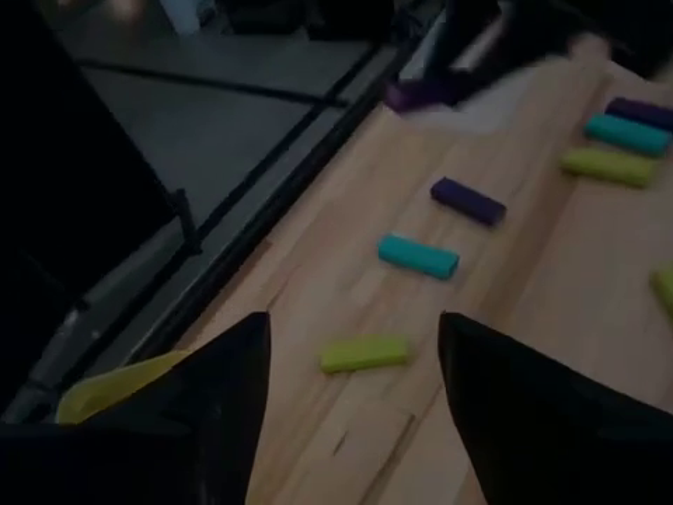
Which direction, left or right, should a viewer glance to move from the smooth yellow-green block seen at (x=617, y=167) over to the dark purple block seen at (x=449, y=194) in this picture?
Left
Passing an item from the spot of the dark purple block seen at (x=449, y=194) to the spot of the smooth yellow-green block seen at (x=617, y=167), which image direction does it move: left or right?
Right
